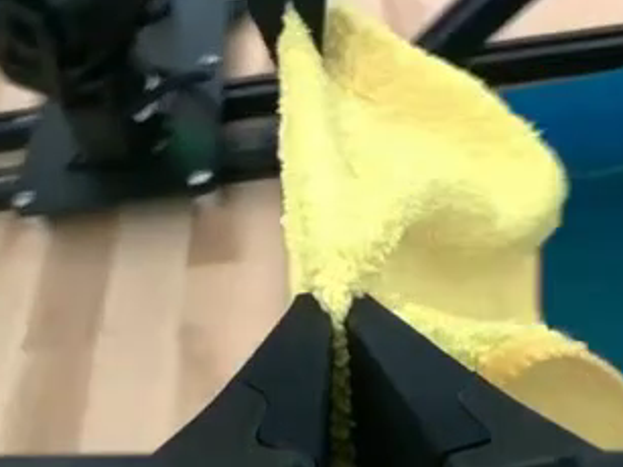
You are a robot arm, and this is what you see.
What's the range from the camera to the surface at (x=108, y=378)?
31.5 centimeters
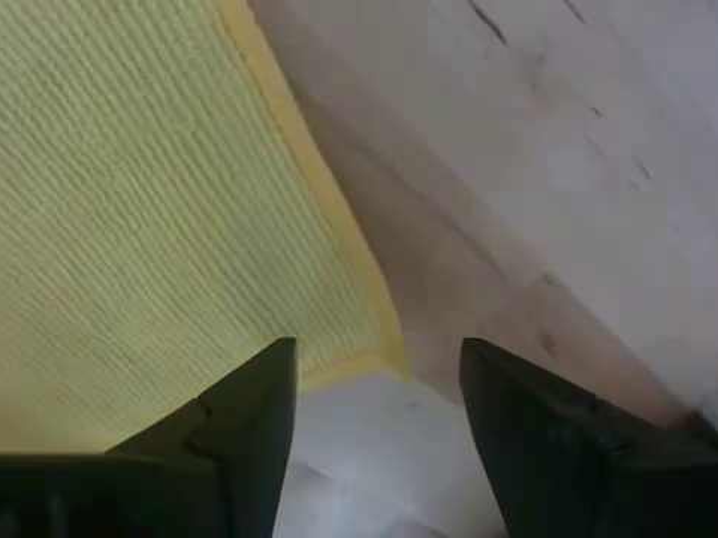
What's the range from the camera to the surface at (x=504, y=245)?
11.4 centimeters
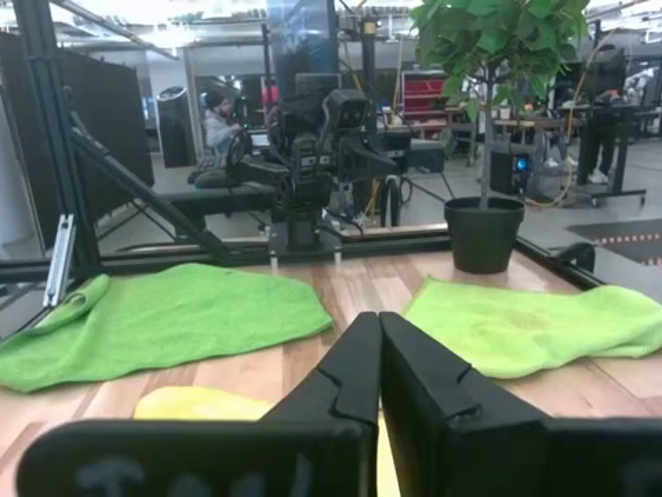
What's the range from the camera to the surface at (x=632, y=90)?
442.2 centimeters
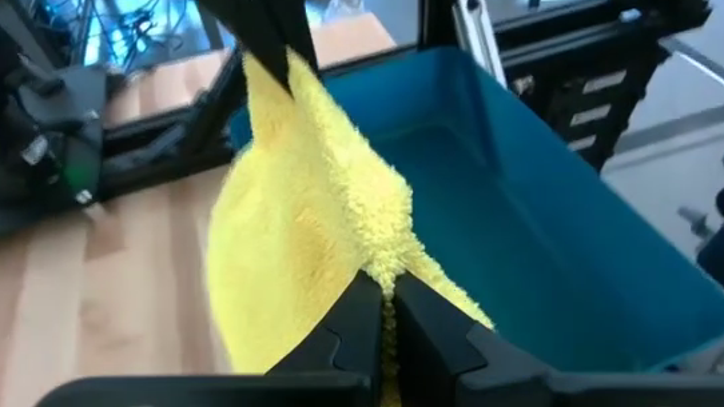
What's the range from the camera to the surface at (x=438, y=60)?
37.7 centimeters
